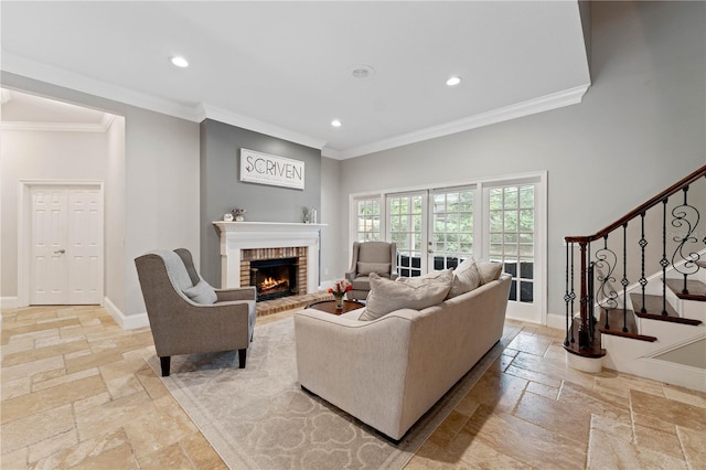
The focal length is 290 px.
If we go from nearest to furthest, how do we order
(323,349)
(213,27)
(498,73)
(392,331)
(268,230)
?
(392,331) → (323,349) → (213,27) → (498,73) → (268,230)

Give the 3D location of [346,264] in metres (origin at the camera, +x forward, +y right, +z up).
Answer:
(6.25, -0.13, -0.63)

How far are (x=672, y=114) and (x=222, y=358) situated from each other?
16.8ft

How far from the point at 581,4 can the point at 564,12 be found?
1.34 feet

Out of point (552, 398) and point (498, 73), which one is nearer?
point (552, 398)

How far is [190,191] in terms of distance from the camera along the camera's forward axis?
13.6 feet

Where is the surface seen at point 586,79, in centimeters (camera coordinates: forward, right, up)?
(327, 262, 174)

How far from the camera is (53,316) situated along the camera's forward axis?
4.08 meters

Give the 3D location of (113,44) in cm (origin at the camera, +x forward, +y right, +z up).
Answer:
(270, -222, 176)

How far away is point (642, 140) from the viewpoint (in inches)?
123

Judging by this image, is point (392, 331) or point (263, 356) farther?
point (263, 356)

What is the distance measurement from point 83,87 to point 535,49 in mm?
4779

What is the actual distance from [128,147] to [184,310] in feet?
8.32

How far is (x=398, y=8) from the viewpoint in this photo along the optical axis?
2.21 meters

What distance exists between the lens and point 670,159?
300 cm

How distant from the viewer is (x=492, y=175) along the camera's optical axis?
4.15 meters

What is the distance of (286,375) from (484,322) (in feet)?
5.78

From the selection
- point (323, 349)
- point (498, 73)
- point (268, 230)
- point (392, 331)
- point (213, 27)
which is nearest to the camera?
point (392, 331)

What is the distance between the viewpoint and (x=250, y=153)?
453 cm

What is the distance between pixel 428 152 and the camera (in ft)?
16.0

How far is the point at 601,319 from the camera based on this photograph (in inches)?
111

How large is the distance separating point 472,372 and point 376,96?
325 cm

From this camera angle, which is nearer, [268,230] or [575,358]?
[575,358]
